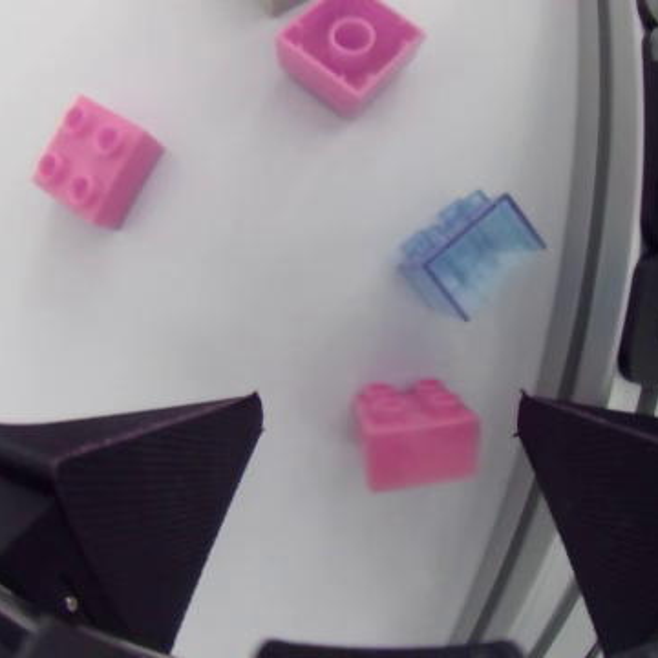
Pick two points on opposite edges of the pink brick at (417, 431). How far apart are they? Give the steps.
Physical size ≈ 3.1 cm
Opposite edges: (359, 440), (477, 422)
Apparent size = √((477 - 359)² + (440 - 422)²) = 119 px
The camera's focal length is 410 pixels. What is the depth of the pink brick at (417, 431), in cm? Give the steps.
Distance = focal length · physical size / apparent size = 410 · 3.1 / 119 = 10.7 cm
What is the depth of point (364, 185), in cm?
12.8
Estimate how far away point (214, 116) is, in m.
0.117
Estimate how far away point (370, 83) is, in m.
0.103
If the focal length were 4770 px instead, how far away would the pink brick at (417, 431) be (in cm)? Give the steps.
Distance = focal length · physical size / apparent size = 4770 · 3.1 / 119 = 124.3 cm
